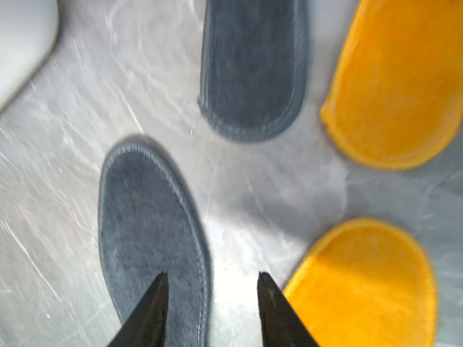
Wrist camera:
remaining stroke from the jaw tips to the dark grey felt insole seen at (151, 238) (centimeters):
5.1
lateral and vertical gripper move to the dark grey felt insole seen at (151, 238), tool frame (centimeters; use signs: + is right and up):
-4.5, -2.4
